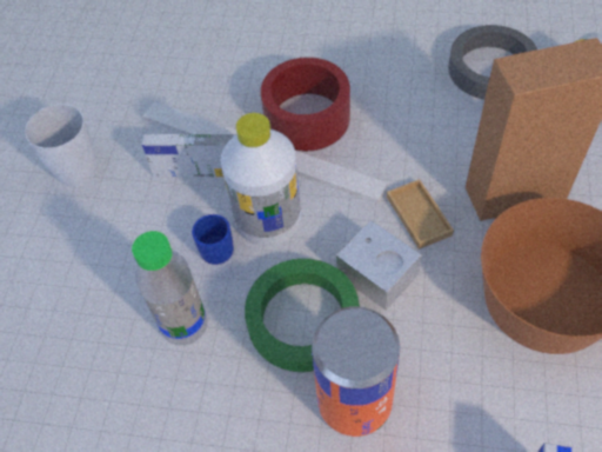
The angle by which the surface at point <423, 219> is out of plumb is 90°.
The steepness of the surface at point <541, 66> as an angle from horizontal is 0°.
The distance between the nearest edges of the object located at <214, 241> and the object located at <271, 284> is 0.05 m.
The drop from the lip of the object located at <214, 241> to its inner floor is 0.03 m.
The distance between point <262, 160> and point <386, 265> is 0.15 m.
